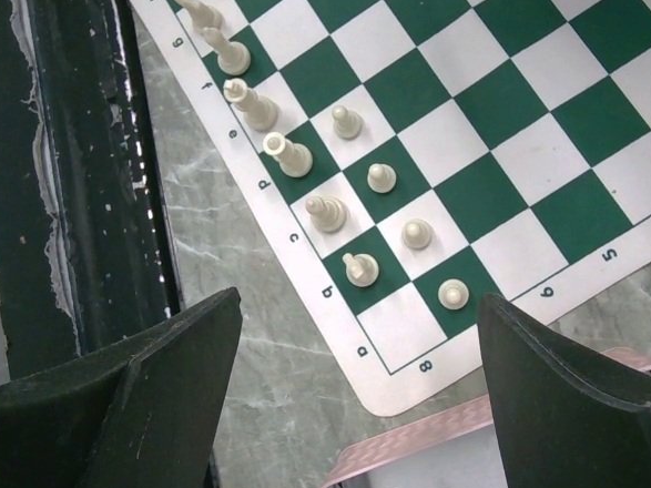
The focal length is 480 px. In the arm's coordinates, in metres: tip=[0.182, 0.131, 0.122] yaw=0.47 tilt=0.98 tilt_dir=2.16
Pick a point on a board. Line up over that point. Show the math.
Board: pixel (586, 112)
Spot straight below the gripper: (402, 298)
Gap right in the image ≈ 0.099 m
Gap up in the image ≈ 0.098 m
Image right, in the arm's axes = (cos(yaw), sin(yaw)) = (cos(0.47), sin(0.47)) = (0.892, 0.453)
Image up, in the arm's axes = (-sin(yaw), cos(yaw)) = (-0.453, 0.892)
Move = gap right × image right + gap up × image up = 0.099 × (0.892, 0.453) + 0.098 × (-0.453, 0.892) = (0.044, 0.132) m
Target = tip + move = (0.182, 0.131) + (0.044, 0.132) = (0.226, 0.263) m
Length of the move = √(0.044² + 0.132²) = 0.139 m
Lined up to begin with (within 0.02 m)? 0.139 ≥ 0.02, so no
